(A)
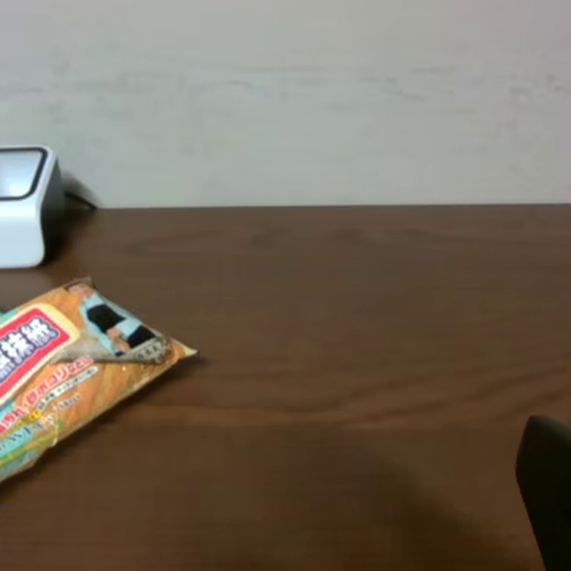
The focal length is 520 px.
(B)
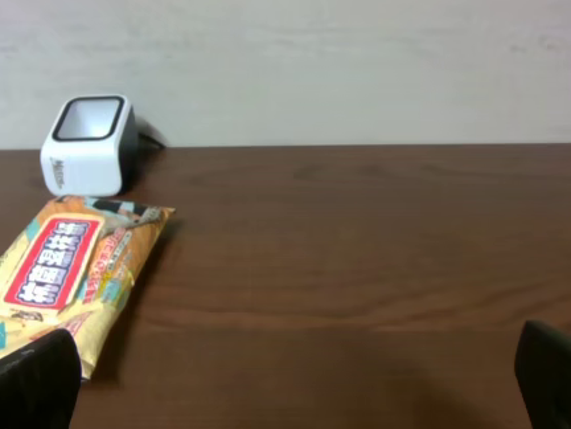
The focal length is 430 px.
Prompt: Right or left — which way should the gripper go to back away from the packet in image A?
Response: right

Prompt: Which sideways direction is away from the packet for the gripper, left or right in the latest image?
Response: right

